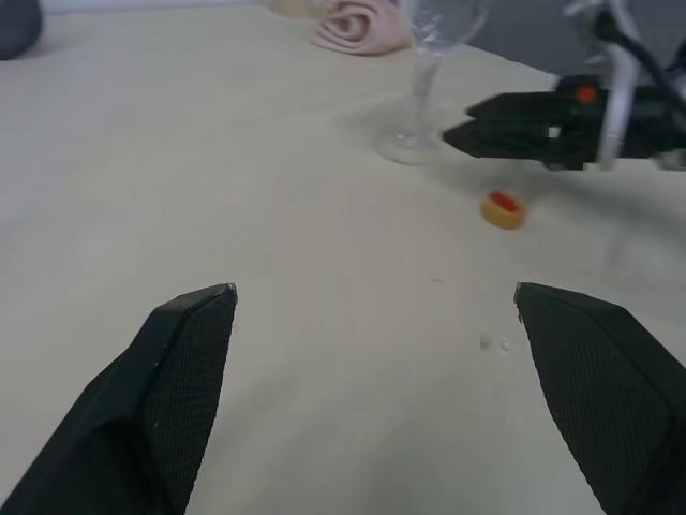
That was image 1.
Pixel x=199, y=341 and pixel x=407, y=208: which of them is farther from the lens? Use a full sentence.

Between pixel x=407, y=208 and pixel x=199, y=341, the one that lies farther from the camera is pixel x=407, y=208.

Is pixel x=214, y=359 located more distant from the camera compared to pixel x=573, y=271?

no

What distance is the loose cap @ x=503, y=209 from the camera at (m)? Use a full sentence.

Looking through the camera, the loose cap @ x=503, y=209 is about 0.298 m away.

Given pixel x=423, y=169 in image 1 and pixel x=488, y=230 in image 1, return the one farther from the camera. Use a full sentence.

Ranking pixel x=423, y=169 in image 1 and pixel x=488, y=230 in image 1 by depth, the farther comes out as pixel x=423, y=169 in image 1.

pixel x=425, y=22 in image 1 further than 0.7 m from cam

no

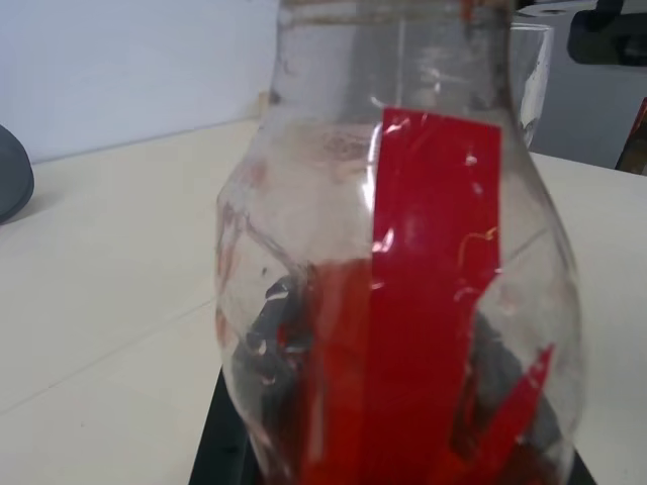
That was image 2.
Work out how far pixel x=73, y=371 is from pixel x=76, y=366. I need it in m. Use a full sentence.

Measured point to point, pixel x=73, y=371 and pixel x=76, y=366 are 0.004 m apart.

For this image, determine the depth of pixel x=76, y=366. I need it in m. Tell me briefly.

Pixel x=76, y=366 lies at roughly 0.229 m from the camera.

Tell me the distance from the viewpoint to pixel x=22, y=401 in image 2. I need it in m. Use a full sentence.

The distance from the camera to pixel x=22, y=401 in image 2 is 0.208 m.

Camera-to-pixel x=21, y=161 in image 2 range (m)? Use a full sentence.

From the lens, pixel x=21, y=161 in image 2 is about 0.352 m away.

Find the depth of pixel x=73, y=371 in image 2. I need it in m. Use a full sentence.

The camera is separated from pixel x=73, y=371 in image 2 by 0.225 m.

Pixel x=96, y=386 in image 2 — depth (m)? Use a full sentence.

The camera sees pixel x=96, y=386 in image 2 at a depth of 0.217 m.

